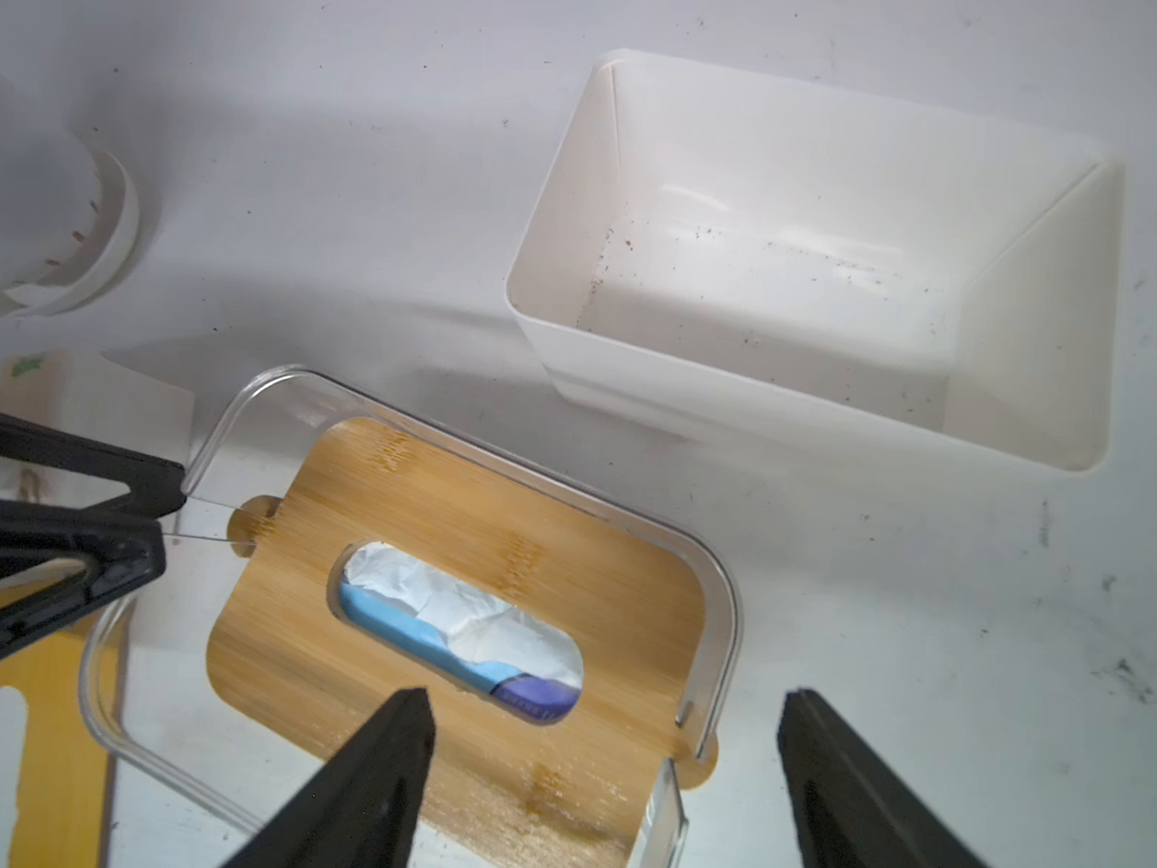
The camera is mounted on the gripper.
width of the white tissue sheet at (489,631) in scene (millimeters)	23
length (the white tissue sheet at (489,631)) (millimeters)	101
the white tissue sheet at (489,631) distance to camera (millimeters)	184
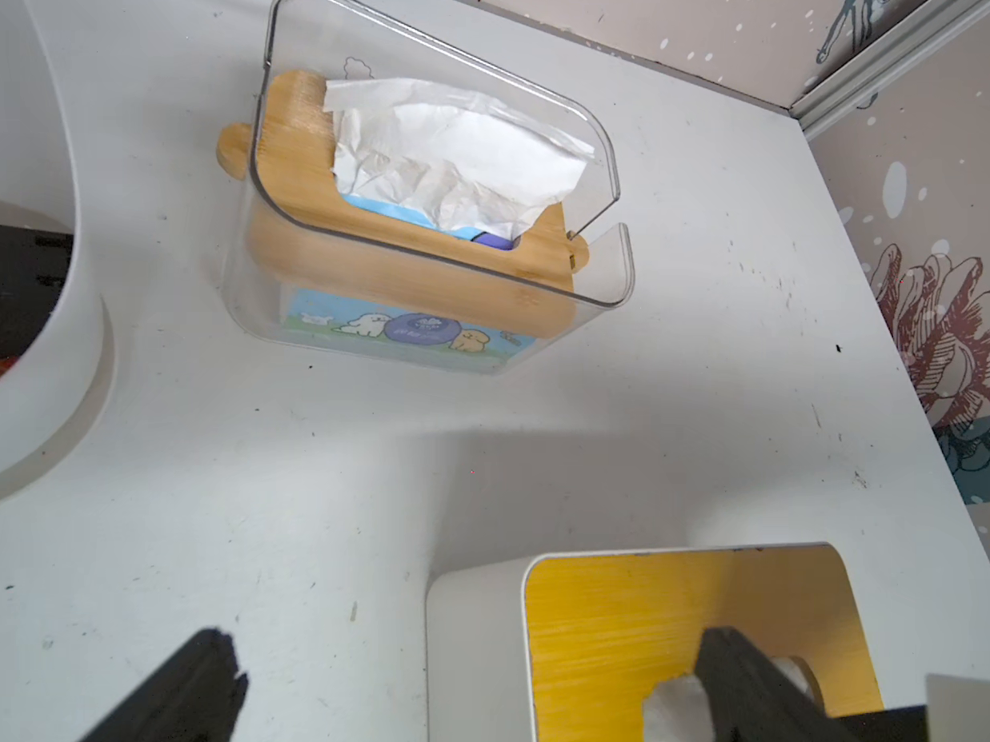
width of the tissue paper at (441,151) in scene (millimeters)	63
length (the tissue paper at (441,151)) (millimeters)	119
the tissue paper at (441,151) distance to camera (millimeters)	242
